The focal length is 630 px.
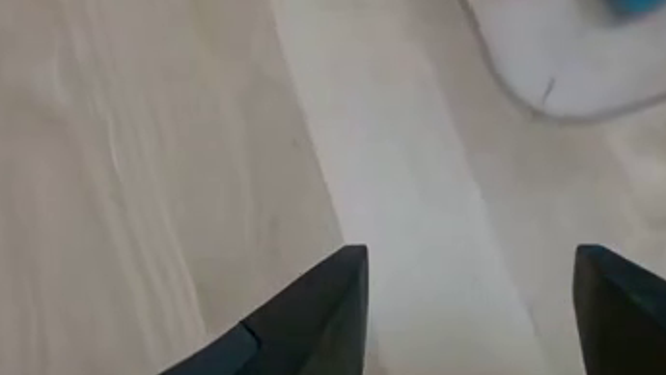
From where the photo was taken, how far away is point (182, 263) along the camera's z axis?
0.203 m

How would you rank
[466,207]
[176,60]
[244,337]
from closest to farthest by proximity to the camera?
[244,337] → [466,207] → [176,60]

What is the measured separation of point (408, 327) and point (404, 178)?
0.154 ft

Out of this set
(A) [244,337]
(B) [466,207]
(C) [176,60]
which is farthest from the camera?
(C) [176,60]

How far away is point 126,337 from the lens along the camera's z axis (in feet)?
0.651

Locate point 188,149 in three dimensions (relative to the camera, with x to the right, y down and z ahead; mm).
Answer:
(-46, -13, 213)

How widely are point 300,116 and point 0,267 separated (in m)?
0.103

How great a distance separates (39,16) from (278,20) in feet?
0.277

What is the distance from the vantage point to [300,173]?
207mm

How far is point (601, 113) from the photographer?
201 mm

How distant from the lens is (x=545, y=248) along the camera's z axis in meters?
0.192

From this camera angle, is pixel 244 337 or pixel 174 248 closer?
pixel 244 337

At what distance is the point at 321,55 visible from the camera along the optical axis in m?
0.218

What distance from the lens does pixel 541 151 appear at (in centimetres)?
20.0

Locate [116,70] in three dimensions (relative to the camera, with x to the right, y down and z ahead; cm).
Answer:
(-7.3, -4.0, 22.4)

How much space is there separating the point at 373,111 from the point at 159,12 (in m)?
0.085

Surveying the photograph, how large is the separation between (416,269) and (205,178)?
0.074 meters

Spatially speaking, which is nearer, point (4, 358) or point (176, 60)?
point (4, 358)

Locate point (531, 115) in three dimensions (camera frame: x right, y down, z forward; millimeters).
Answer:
(67, -24, 204)

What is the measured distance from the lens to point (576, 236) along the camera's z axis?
19.1cm

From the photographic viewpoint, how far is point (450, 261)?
0.636ft

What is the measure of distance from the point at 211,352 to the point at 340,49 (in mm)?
162

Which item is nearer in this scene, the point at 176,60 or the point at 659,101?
the point at 659,101
